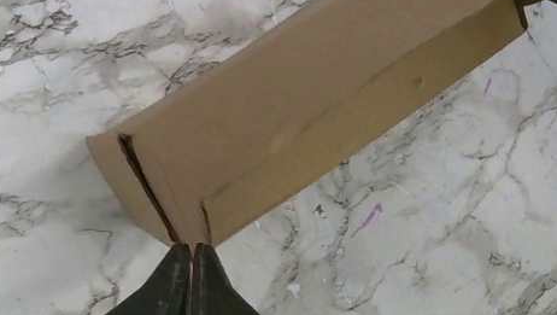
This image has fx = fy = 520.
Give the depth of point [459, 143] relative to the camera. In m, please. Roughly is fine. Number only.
0.35
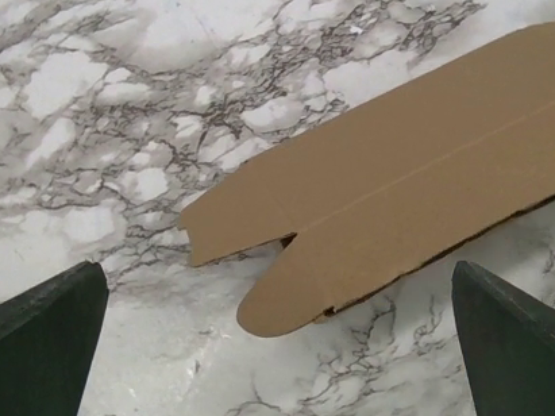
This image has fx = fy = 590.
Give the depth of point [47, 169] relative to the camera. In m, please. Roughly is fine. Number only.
0.38
